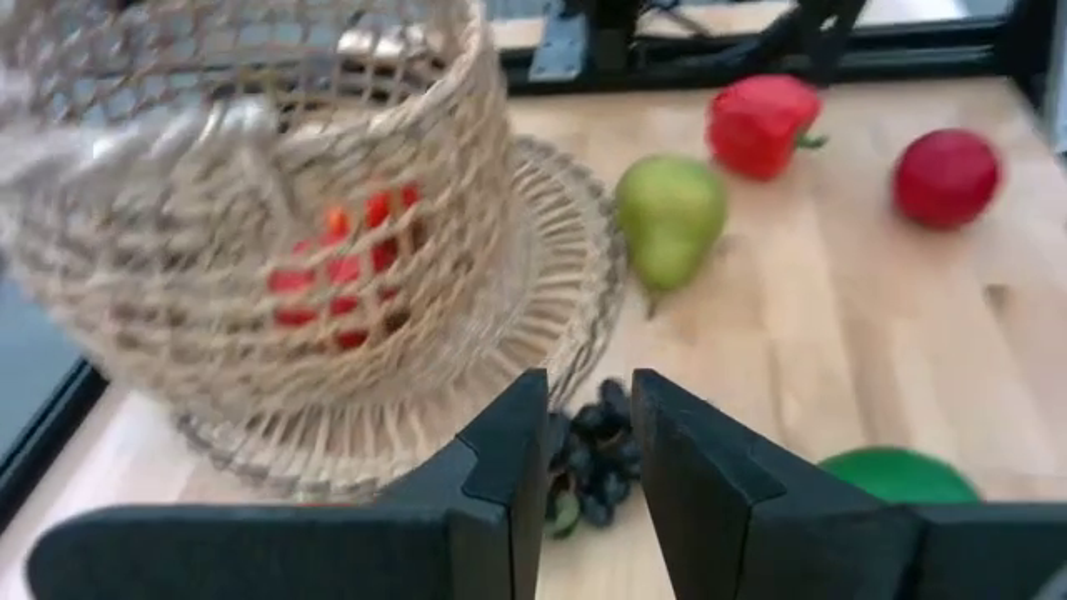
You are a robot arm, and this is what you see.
What's the depth of the basket at (257, 202) in this frame (centimeters)? -> 22.2cm
check: width of the pear at (669, 190) < 20cm? -> yep
Please tell me the depth of the pear at (669, 190) as seen from the camera. Measure in centimeters. -> 36.1cm
Tell me: the red apple at (946, 175) or the green lime at (902, 475), which is nearer the camera? -> the green lime
